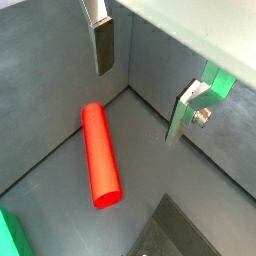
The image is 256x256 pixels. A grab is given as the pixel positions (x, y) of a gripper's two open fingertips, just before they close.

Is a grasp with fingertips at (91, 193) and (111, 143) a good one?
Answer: No

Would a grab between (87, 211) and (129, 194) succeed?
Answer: No

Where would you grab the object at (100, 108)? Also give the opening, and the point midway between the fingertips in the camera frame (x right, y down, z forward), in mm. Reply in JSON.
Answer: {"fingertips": [[81, 159], [117, 147]], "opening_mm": 71, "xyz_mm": [-49, 36, 307]}

